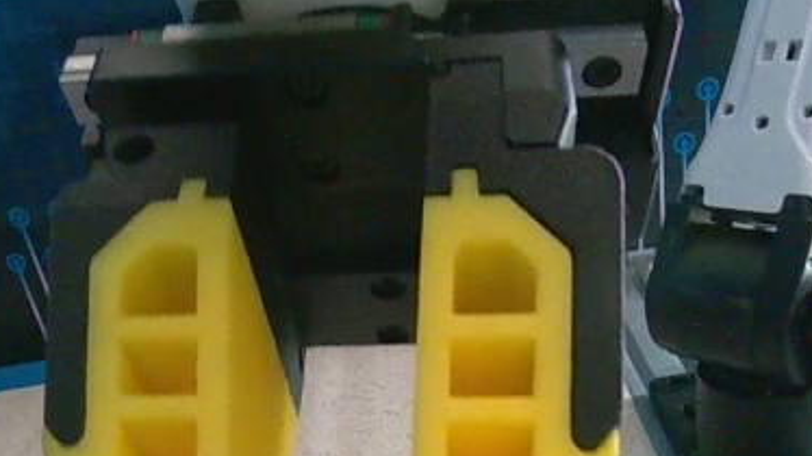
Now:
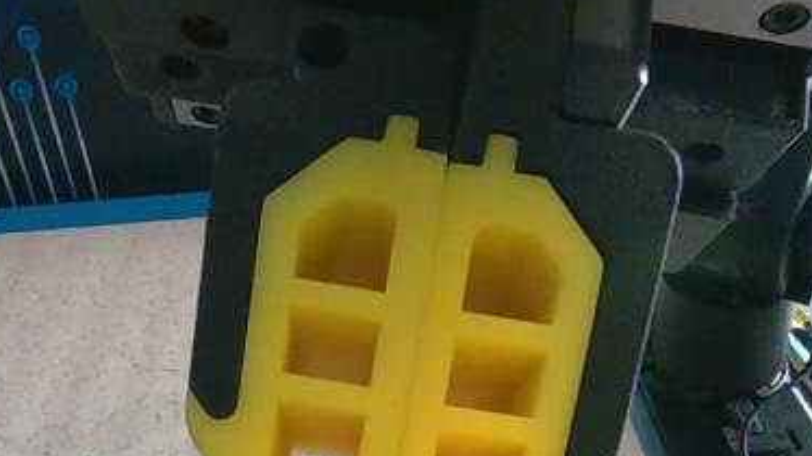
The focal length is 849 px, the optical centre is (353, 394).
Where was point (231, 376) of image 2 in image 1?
moved
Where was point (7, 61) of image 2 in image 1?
hidden
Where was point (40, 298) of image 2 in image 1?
hidden
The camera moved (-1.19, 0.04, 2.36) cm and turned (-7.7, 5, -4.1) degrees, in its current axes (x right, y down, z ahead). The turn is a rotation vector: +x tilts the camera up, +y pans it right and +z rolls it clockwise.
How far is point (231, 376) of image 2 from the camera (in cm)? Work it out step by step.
In image 1: it moved, so can't triangulate
Estimated depth: about 9.7 cm
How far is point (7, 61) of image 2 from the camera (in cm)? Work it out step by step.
In image 1: hidden, so can't triangulate
Estimated depth: about 65.3 cm
